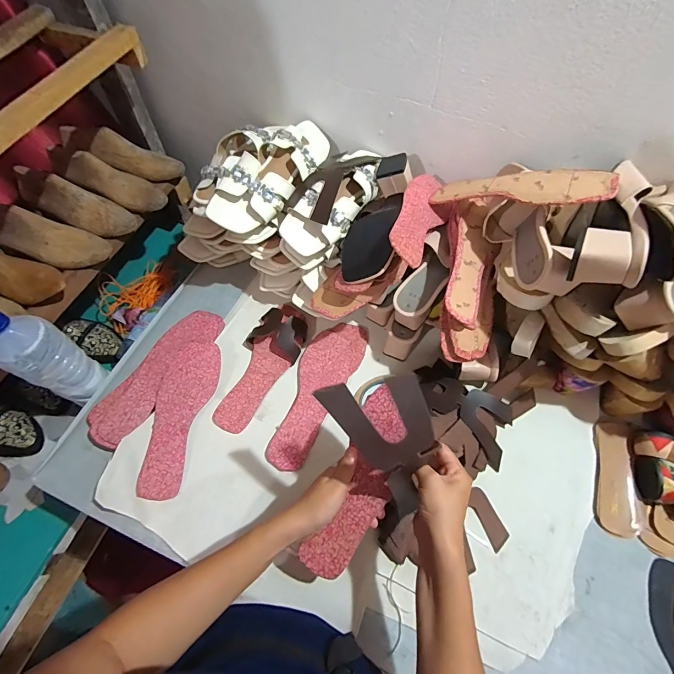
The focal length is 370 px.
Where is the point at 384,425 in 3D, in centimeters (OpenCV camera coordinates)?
(5.6, 10.5, 43.5)

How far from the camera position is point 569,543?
1.714 feet

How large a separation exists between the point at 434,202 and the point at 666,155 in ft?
0.99

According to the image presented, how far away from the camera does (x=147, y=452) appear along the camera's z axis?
546 millimetres

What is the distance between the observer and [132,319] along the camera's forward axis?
821mm

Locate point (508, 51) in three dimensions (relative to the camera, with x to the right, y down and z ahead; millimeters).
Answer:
(220, -366, 469)

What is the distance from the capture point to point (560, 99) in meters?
0.49

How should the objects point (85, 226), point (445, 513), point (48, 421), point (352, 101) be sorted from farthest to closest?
1. point (48, 421)
2. point (85, 226)
3. point (352, 101)
4. point (445, 513)

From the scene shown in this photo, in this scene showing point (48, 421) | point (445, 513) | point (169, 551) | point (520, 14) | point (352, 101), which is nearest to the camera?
point (445, 513)

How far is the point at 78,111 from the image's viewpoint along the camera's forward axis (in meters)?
0.70

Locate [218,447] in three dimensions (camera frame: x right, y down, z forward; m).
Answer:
(-0.183, 0.171, 0.566)

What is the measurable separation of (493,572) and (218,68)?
110.6cm

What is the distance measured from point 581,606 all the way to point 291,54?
0.91m

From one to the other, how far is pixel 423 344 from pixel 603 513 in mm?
366

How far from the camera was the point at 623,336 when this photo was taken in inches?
18.35

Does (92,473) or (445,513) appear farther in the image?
(92,473)

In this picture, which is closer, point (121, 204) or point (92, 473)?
point (92, 473)

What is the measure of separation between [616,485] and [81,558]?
49.35 inches

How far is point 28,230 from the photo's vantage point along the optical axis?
647 millimetres

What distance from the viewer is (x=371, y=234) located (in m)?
0.53

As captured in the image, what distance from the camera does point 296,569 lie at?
1.631 feet

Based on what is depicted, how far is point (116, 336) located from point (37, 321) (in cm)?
26.5
